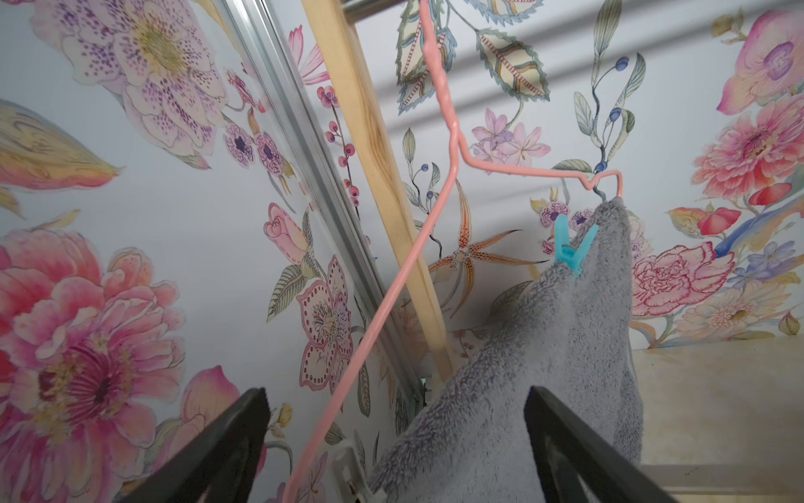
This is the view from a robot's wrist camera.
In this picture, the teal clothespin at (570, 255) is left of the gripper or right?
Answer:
From what I can see, right.
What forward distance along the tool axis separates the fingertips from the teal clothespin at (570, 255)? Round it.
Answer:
About 13 centimetres, forward only.
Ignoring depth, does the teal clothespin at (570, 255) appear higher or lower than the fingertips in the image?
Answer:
In the image, the teal clothespin at (570, 255) appears higher than the fingertips.
